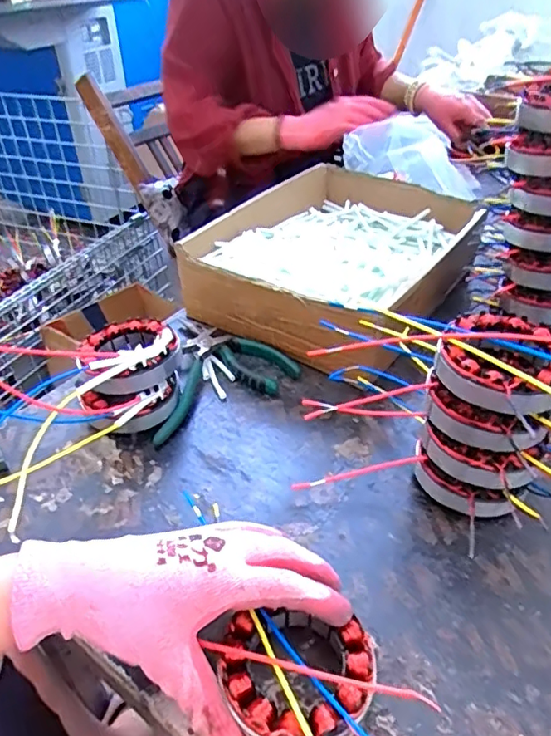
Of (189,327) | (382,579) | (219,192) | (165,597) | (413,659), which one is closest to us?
(165,597)

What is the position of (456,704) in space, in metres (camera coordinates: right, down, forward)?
(0.104, 0.192, 0.315)

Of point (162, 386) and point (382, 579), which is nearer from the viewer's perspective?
point (382, 579)

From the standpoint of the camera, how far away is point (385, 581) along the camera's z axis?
0.376 m

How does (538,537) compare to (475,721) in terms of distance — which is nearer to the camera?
(475,721)

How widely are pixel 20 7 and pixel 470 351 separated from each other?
5.384ft

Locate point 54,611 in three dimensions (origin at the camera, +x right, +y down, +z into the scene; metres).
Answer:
(-0.109, 0.120, 0.271)

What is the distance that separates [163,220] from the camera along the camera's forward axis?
1.141m

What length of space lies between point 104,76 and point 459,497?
1855mm

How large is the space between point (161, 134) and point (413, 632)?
3.821 ft

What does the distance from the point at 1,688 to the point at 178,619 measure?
0.128 metres

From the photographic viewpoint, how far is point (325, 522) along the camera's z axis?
1.359 ft

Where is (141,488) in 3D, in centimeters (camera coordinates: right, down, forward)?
(-10.7, 9.6, 43.7)

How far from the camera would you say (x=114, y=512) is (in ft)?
1.380

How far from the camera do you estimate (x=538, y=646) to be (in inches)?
13.35

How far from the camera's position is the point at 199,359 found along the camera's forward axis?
54.2 cm

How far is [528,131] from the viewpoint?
0.430 m

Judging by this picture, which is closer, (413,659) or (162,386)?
(413,659)

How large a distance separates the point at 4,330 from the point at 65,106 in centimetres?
55.9

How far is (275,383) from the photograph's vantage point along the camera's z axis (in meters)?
0.523

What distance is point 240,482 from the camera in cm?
44.4

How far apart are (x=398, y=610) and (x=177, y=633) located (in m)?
0.154

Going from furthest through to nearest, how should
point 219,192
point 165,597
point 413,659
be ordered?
point 219,192 > point 413,659 > point 165,597
